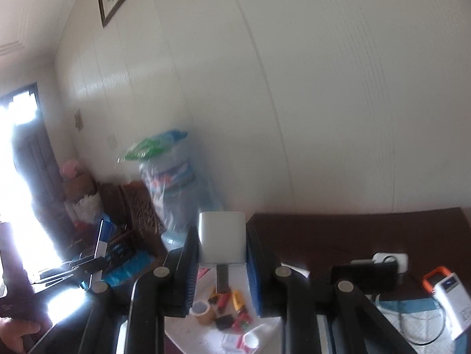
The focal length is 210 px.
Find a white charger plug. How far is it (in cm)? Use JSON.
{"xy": [222, 241], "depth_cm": 10.7}
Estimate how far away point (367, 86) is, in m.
0.451
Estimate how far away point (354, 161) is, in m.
0.567
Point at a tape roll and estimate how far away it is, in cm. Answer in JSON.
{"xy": [202, 312], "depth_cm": 39.9}
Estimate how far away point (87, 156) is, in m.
1.915
